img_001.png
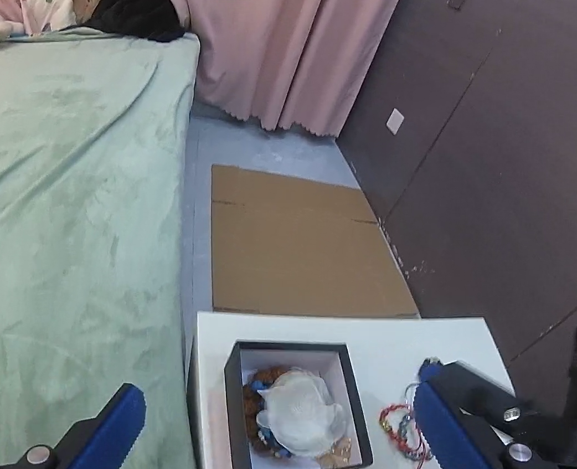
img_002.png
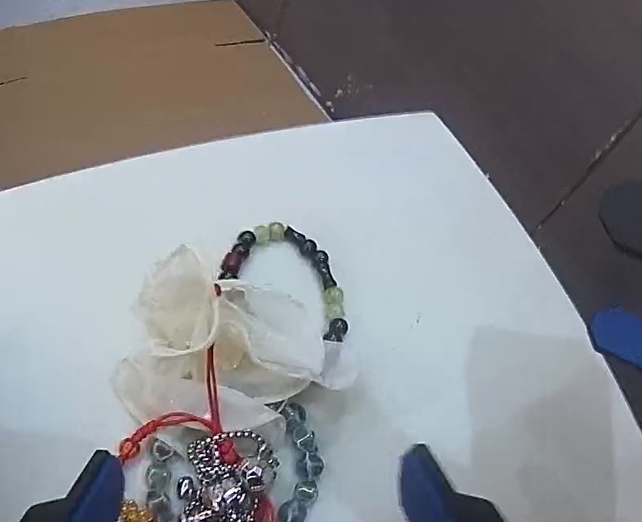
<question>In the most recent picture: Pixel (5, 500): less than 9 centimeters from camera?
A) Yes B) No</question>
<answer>B</answer>
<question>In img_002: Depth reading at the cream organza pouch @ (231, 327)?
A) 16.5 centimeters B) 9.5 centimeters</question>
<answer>A</answer>
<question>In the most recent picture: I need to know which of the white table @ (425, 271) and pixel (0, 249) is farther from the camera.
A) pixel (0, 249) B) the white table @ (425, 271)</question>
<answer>B</answer>
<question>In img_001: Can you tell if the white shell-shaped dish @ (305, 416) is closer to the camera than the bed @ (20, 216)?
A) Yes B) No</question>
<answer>A</answer>
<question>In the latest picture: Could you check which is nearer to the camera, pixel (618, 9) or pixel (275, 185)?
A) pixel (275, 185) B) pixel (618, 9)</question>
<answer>A</answer>
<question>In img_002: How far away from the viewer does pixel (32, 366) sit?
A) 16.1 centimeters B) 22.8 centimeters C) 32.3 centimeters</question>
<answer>A</answer>
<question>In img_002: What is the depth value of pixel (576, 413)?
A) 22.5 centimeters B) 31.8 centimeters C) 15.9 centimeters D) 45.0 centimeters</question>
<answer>A</answer>
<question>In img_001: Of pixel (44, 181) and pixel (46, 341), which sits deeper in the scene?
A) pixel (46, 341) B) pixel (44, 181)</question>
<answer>B</answer>
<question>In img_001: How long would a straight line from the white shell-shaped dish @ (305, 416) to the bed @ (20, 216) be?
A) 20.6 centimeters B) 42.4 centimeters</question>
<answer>B</answer>
